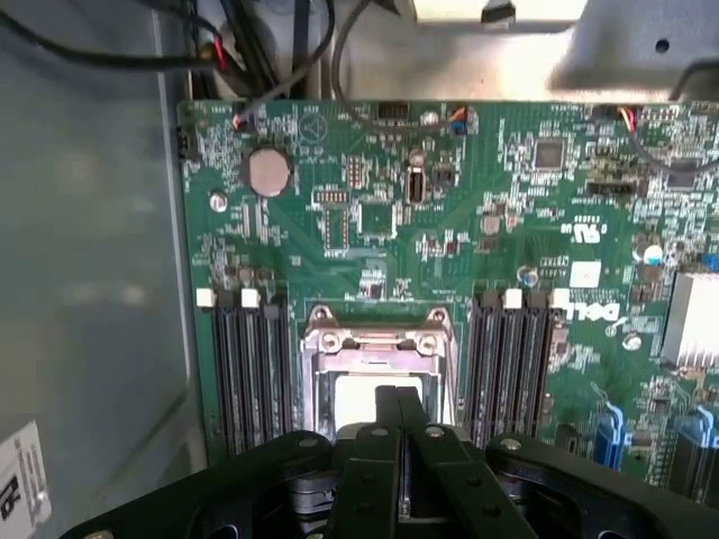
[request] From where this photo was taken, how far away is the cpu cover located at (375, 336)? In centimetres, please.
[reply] 20.7 centimetres.
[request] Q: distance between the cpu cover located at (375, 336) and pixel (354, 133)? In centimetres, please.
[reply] 9.2 centimetres.
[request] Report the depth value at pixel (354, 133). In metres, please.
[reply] 0.191 metres.
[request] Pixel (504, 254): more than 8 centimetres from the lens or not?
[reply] Yes.
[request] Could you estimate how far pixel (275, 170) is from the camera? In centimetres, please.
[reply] 19.2 centimetres.
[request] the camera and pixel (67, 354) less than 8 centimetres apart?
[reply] No.
